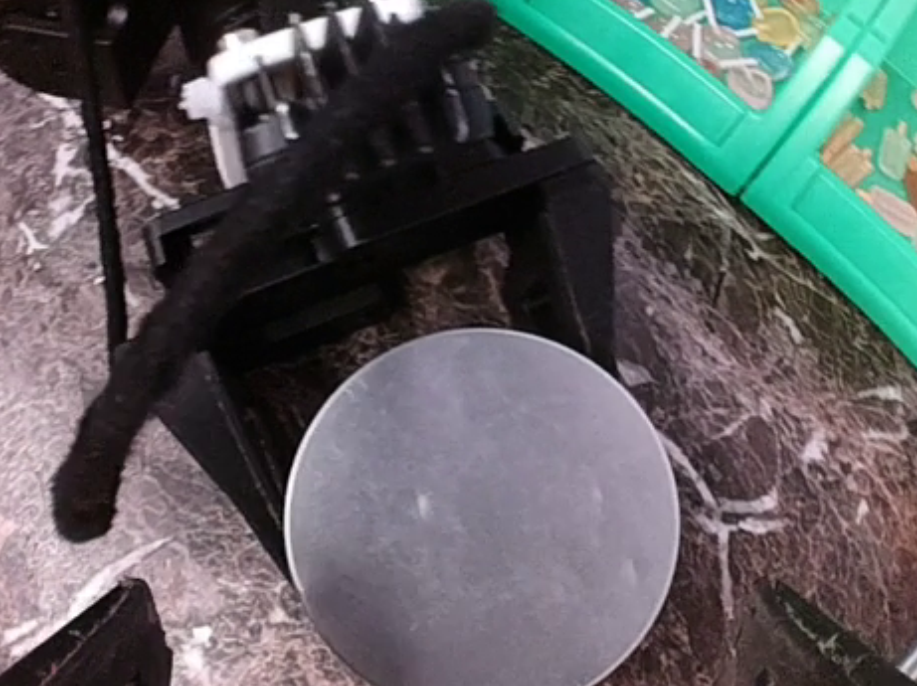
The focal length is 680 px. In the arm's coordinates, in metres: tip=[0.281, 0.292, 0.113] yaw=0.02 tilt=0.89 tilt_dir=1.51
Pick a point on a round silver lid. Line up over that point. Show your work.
Round silver lid: pixel (480, 510)
Where the gripper would land: (434, 616)
Offset right in the picture ≈ 0.009 m
Offset up in the picture ≈ 0.022 m
Picture right, in the arm's axes = (cos(yaw), sin(yaw)) = (cos(0.02), sin(0.02)) = (1.000, 0.020)
Picture up, in the arm's axes = (-sin(yaw), cos(yaw)) = (-0.020, 1.000)
Move = offset right × picture right + offset up × picture up = 0.009 × (1.000, 0.020) + 0.022 × (-0.020, 1.000) = (0.009, 0.022) m
Target = tip + move = (0.281, 0.292) + (0.009, 0.022) = (0.290, 0.314) m
Length of the move = √(0.009² + 0.022²) = 0.024 m
Lined up before moving (within 0.02 m)? 0.024 ≥ 0.02, so no
